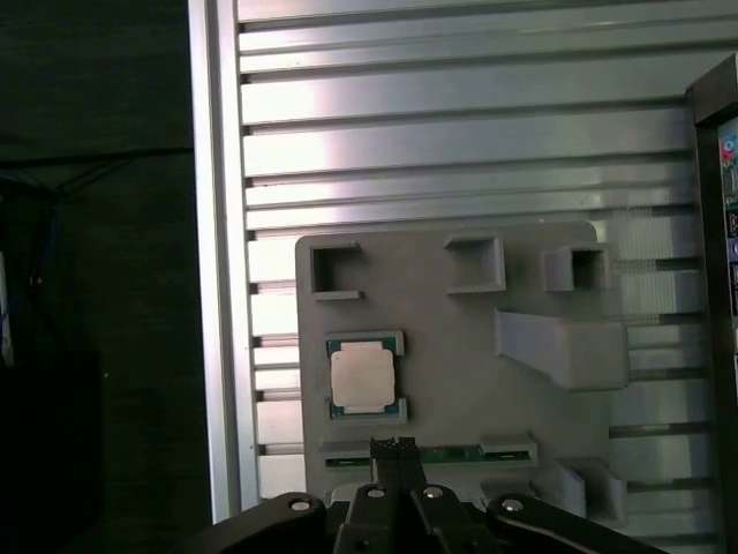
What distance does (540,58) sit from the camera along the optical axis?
1.110 ft

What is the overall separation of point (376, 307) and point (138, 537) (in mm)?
1227

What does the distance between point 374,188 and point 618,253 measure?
7.30 inches

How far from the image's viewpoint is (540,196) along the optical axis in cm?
33.7

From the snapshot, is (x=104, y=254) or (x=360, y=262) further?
(x=104, y=254)

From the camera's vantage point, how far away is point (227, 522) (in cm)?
9.8

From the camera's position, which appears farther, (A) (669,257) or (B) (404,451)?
(A) (669,257)

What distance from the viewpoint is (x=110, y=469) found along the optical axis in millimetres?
1183

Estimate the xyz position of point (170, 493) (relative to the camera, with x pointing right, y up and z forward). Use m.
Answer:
(-0.511, -0.549, 1.178)

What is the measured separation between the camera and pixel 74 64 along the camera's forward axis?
1236 millimetres

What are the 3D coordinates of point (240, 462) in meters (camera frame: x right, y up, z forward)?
(-0.094, -0.134, 0.339)

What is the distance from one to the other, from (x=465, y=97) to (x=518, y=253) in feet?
0.401

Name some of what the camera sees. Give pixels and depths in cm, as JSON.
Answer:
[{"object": "thin green strip", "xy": [461, 455], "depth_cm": 31.2}, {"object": "cpu", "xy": [363, 376], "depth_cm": 31.5}, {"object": "big grey plastic block", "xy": [461, 381], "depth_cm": 32.9}]

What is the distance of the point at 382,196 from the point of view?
34.1 cm

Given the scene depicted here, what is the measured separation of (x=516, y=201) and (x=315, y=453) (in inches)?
9.24

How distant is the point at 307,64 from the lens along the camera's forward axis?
13.60 inches

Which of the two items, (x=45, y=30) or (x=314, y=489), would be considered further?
(x=45, y=30)

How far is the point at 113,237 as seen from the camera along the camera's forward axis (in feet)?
3.970
